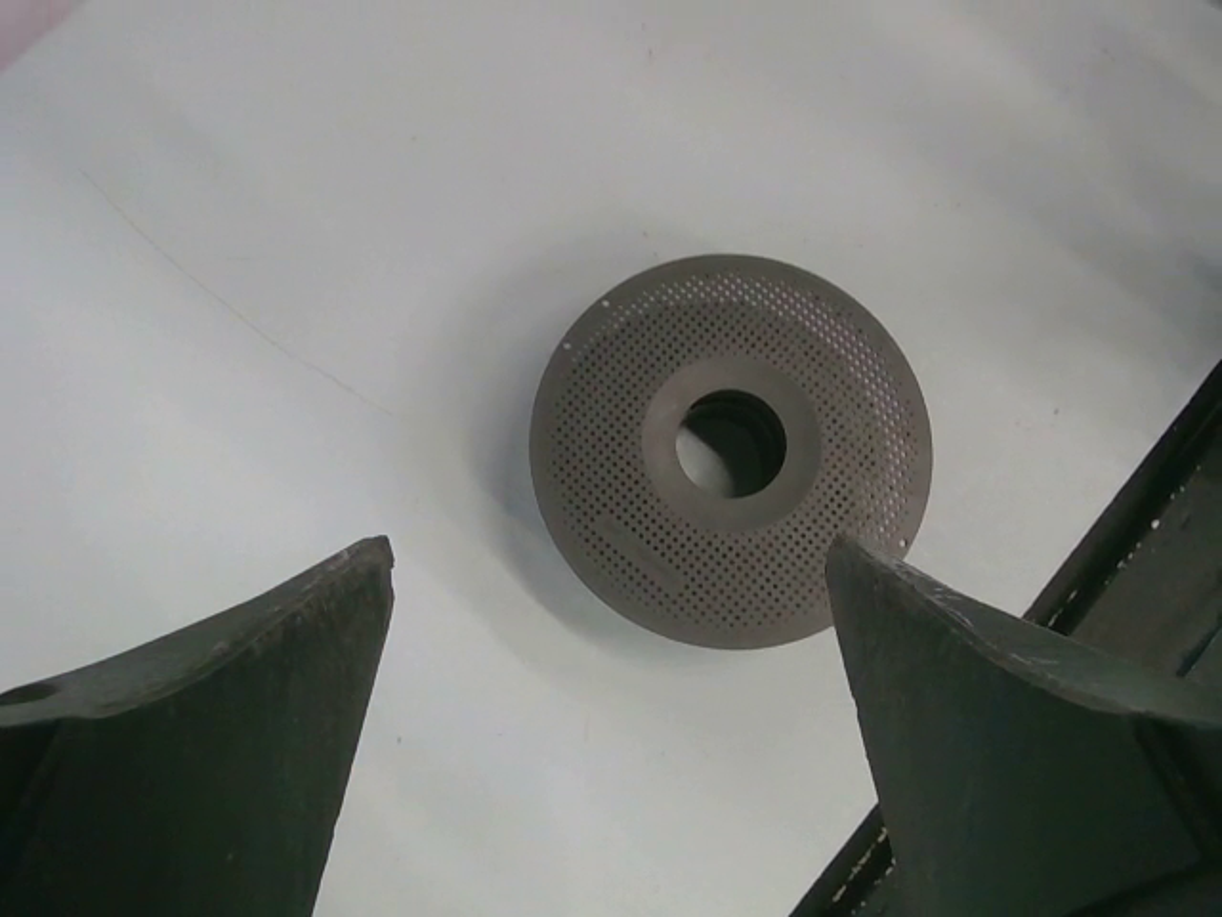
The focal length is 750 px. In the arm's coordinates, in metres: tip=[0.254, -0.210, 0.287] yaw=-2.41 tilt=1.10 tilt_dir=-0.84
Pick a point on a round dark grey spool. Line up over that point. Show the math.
Round dark grey spool: pixel (728, 333)
Spot straight below the gripper: (616, 586)
Gap right in the image ≈ 0.057 m
Gap up in the image ≈ 0.125 m
Image right, in the arm's axes = (cos(yaw), sin(yaw)) = (cos(-2.41), sin(-2.41)) = (-0.744, -0.668)
Image up, in the arm's axes = (-sin(yaw), cos(yaw)) = (0.668, -0.744)
Move = gap right * image right + gap up * image up = 0.057 * (-0.744, -0.668) + 0.125 * (0.668, -0.744) = (0.041, -0.131) m
Goal = tip + move = (0.254, -0.210) + (0.041, -0.131) = (0.295, -0.341) m
Length of the move = sqrt(0.041^2 + (-0.131)^2) = 0.137 m
Lined up to begin with (within 0.02 m)? 0.137 >= 0.02, so no
